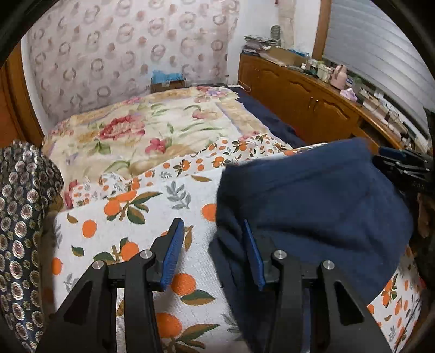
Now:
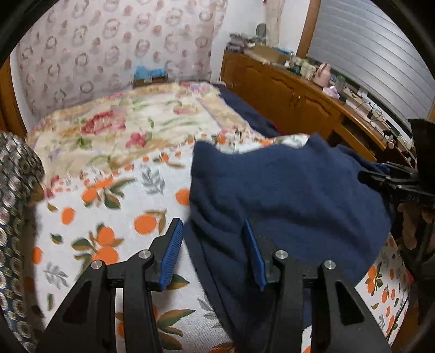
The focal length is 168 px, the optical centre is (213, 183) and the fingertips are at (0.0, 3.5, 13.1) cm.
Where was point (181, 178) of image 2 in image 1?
[207, 191]
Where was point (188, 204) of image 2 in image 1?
[215, 220]
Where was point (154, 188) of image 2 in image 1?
[180, 202]
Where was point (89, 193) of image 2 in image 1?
[111, 206]
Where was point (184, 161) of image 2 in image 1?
[209, 173]
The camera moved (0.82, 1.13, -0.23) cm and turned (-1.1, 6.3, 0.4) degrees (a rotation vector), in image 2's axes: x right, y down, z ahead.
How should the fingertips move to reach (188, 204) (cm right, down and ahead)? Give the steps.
Match in image 1: (215, 220)
Lens distortion: small
Without the rotation = (215, 220) rotated by (1.1, -6.3, -0.4) degrees = (197, 217)
Parallax in y = 217 - 204 = 13 px
Pixels from centre = 217 - 183 = 34 px
Depth = (focal length * move down - pixels from centre * move ahead) / parallax = (168 * 1.13 - 34 * (-0.23)) / 13 = (189.84 - (-7.82)) / 13 = 197.66 / 13 = 15.2 cm
Right of the camera = (x - centre x) * depth / focal length = (188 - 213) * 15.2 / 168 = -2.3 cm
Down from the camera = (y - centre y) * depth / focal length = (204 - 183) * 15.2 / 168 = 1.9 cm
From the fingertips = (right, down, depth) - fingertips = (-2.3, 1.9, 15.2) - (0.0, 3.5, 13.1) = (-2.3, -1.6, 2.1) cm
Between the fingers? no
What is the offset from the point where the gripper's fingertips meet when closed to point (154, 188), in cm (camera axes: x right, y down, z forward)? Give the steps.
Match in image 1: (180, 202)
Lens distortion: small
Without the rotation = (180, 202) rotated by (1.1, -6.3, -0.4) degrees = (161, 200)
Parallax in y = 200 - 188 = 12 px
Pixels from centre = 200 - 183 = 17 px
Depth = (focal length * move down - pixels from centre * move ahead) / parallax = (168 * 1.13 - 17 * (-0.23)) / 12 = (189.84 - (-3.91)) / 12 = 193.75 / 12 = 16.1 cm
Right of the camera ≈ -5.9 cm
Down from the camera ≈ 0.5 cm
From the fingertips = (right, down, depth) - fingertips = (-5.9, 0.5, 16.1) - (0.0, 3.5, 13.1) = (-5.9, -3.0, 3.0) cm
Between the fingers? no
